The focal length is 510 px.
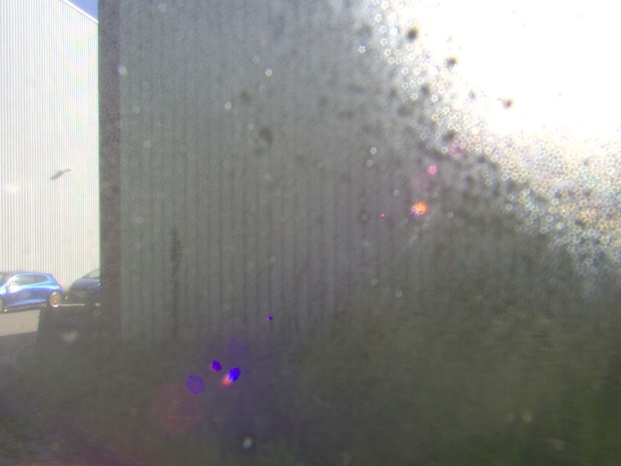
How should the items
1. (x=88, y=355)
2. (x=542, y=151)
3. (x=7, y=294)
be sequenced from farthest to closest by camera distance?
(x=7, y=294), (x=88, y=355), (x=542, y=151)

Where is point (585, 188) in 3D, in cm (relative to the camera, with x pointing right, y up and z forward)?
(319, 49, 581)

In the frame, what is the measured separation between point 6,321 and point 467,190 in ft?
45.1

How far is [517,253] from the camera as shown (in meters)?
6.00

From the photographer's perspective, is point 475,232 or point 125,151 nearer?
point 475,232

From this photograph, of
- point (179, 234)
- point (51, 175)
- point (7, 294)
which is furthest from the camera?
point (51, 175)

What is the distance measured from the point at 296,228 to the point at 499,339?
349cm

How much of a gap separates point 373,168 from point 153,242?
11.0 feet

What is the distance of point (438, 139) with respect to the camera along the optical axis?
630cm

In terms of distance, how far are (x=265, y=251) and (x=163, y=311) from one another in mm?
1770

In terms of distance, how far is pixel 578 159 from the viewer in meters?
5.84

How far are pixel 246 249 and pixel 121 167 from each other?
7.57 feet

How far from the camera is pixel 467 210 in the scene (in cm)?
618

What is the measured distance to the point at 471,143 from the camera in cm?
619

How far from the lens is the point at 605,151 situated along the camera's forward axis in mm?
5756

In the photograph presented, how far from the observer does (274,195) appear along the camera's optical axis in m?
6.88

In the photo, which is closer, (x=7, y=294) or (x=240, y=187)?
(x=240, y=187)

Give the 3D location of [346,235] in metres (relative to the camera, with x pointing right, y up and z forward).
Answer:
(0.46, -0.04, 6.56)

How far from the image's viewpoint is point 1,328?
42.1 ft

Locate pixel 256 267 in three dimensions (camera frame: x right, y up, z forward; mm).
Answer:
(-741, -461, 6925)

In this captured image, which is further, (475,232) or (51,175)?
(51,175)

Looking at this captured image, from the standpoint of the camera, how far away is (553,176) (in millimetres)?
5896

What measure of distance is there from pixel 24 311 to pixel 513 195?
17081mm
